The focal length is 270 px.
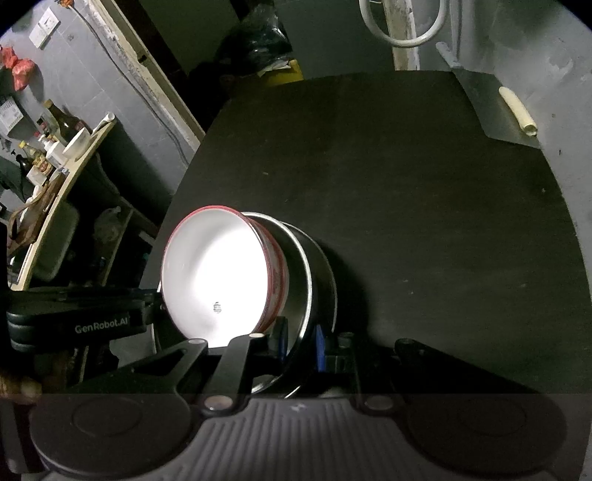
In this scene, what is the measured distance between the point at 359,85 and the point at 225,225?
33.8 centimetres

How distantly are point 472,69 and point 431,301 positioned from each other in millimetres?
501

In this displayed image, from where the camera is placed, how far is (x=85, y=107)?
0.675 metres

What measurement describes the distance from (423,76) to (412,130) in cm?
15.2

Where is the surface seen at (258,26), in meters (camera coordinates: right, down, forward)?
(-0.236, -1.373, 1.194)

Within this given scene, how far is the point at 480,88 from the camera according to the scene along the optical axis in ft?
0.902

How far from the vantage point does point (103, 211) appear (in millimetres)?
1001

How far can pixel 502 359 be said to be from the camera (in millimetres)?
151

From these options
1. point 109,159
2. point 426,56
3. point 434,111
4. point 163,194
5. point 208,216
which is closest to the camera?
point 208,216

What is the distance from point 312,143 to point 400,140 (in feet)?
0.346

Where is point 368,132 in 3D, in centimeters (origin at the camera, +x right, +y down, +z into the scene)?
(8.4, -14.7, 29.6)

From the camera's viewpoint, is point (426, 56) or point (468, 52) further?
point (426, 56)

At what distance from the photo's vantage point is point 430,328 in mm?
183

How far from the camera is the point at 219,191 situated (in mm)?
324

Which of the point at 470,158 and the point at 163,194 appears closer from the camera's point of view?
the point at 470,158

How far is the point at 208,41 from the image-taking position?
4.045 feet

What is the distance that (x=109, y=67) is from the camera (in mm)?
551

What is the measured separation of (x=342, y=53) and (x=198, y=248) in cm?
104.8

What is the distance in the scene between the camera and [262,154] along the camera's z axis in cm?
33.1

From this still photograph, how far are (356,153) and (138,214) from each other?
1.152m

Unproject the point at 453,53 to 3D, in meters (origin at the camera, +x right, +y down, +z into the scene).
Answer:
(0.272, -0.352, 0.318)

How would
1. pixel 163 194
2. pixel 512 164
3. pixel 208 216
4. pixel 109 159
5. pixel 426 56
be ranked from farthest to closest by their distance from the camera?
1. pixel 163 194
2. pixel 109 159
3. pixel 426 56
4. pixel 512 164
5. pixel 208 216
